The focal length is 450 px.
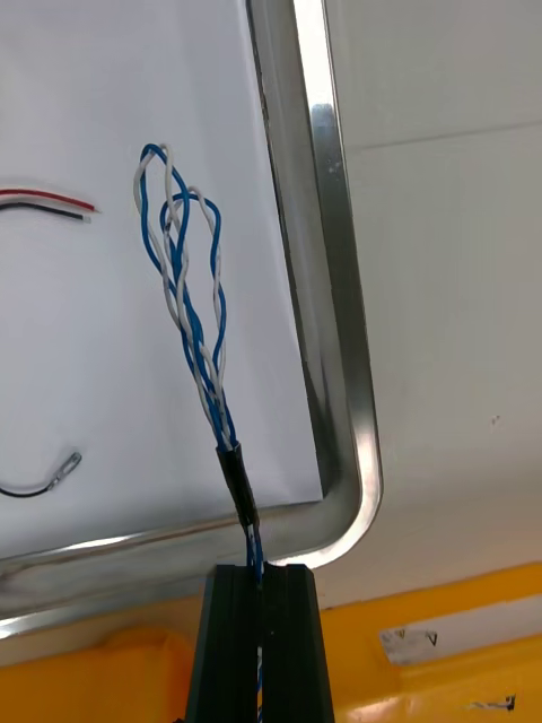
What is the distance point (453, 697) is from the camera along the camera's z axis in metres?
0.19

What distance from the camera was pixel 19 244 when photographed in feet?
0.59

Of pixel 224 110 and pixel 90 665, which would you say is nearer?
pixel 224 110

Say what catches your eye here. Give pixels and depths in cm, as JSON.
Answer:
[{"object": "metal tray", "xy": [326, 281], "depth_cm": 17.4}]

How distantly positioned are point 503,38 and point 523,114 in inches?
1.21

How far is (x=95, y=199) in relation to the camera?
0.591 feet

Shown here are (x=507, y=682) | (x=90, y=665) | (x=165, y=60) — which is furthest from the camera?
(x=90, y=665)

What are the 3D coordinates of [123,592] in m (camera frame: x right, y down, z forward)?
(-0.062, 0.105, 0.200)

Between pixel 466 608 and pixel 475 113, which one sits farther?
pixel 466 608

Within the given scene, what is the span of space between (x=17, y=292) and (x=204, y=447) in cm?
10.7

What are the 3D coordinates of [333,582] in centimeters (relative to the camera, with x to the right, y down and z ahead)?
(4.0, 12.3, 24.6)

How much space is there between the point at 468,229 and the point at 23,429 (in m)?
0.22

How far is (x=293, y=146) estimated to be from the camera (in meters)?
0.17

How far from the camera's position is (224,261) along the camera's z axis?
0.19 metres

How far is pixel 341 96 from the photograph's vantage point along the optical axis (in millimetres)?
181

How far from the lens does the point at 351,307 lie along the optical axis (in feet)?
0.57

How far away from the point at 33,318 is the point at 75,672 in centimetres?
17.7

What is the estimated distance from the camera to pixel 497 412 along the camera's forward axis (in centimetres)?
22.9
